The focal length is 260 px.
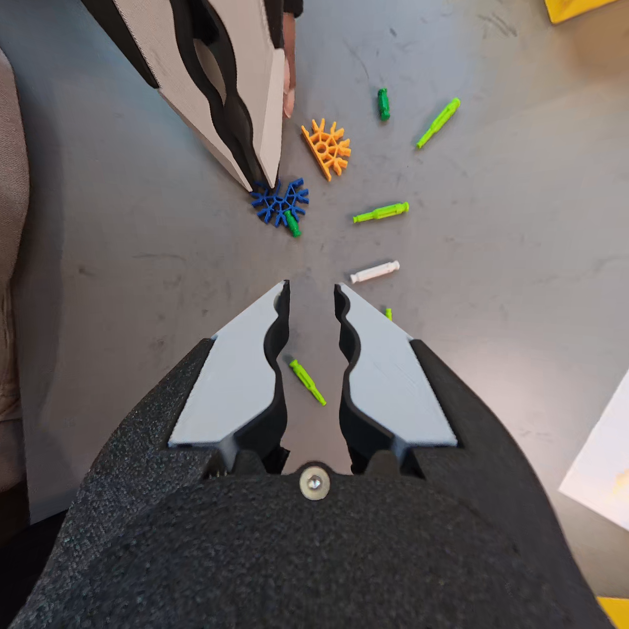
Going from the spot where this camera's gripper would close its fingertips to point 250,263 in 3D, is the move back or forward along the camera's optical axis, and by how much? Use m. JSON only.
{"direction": "forward", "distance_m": 0.029}

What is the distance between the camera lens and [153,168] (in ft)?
0.583

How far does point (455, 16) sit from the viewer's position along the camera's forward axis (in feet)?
0.568

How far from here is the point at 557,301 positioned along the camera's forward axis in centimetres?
18.2

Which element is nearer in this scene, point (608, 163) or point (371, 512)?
point (371, 512)

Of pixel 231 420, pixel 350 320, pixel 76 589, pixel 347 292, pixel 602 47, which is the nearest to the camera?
pixel 76 589

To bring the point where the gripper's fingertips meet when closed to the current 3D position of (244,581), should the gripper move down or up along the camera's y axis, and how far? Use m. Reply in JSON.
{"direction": "down", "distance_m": 0.055}

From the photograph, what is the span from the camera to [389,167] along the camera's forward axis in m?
0.178

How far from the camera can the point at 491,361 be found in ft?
0.604

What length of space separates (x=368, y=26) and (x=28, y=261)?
0.909 feet

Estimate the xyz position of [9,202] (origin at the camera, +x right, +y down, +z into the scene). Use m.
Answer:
(-0.176, -0.065, 0.153)

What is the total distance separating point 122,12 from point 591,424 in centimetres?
35.3

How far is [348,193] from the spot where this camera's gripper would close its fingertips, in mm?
76

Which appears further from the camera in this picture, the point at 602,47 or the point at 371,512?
the point at 602,47

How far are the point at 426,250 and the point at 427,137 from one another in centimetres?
7.3

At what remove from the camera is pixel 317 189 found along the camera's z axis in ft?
0.588

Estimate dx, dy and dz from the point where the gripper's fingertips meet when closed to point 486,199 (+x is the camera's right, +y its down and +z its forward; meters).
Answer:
(0.117, -0.064, 0.027)

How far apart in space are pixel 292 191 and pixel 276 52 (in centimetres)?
6.7

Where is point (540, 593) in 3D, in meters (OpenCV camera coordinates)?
(0.034, 0.042, 0.039)

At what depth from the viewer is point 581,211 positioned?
179 millimetres

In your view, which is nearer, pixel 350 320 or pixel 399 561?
pixel 399 561

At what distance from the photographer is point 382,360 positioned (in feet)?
0.285

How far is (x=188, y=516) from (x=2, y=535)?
10.82 inches

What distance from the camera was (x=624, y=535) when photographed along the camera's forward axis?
7.41 inches

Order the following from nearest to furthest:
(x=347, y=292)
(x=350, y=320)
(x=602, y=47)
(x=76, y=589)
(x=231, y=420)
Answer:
(x=76, y=589), (x=231, y=420), (x=350, y=320), (x=347, y=292), (x=602, y=47)

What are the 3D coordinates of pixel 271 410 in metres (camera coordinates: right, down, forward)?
(-0.011, 0.026, 0.070)

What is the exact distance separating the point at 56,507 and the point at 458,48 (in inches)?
16.48
